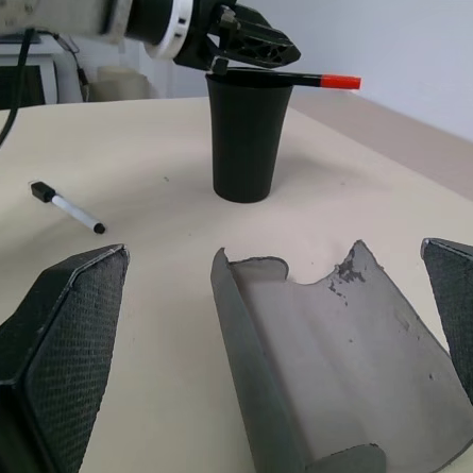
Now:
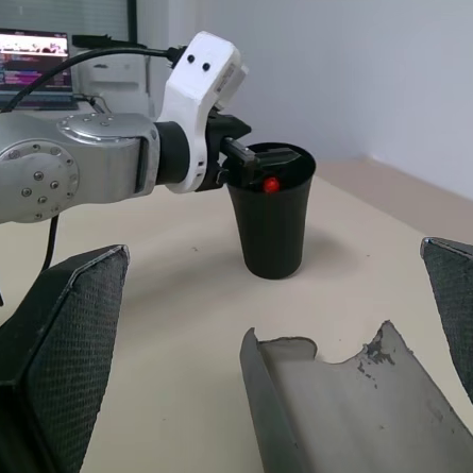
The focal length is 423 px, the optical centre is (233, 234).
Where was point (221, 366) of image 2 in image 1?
[191, 288]
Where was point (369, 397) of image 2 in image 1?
[339, 313]
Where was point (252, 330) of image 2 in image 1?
[222, 249]
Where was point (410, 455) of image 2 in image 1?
[377, 365]
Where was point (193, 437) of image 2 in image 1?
[163, 355]
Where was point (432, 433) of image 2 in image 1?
[399, 344]
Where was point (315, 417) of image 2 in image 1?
[285, 333]
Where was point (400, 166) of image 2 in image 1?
[377, 93]
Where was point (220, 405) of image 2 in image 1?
[190, 325]
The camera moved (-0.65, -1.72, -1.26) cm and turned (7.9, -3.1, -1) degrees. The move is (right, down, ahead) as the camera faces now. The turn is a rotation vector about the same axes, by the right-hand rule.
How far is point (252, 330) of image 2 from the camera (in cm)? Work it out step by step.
Match in image 1: (222, 249)
Lens distortion: small
Without the rotation = (222, 249) rotated by (-7.9, 3.1, 1) degrees = (244, 308)
Shift in y = 308 − 330 = -22 px
Pixels from centre = 308 − 234 = 74 px
Depth = (focal length × move down − pixels from centre × move ahead) ÷ shift = (423 × (-1.72) − 74 × (-1.26)) ÷ (-22) = (-727.56 − (-93.24)) ÷ (-22) = -634.32 ÷ (-22) = 28.8 cm
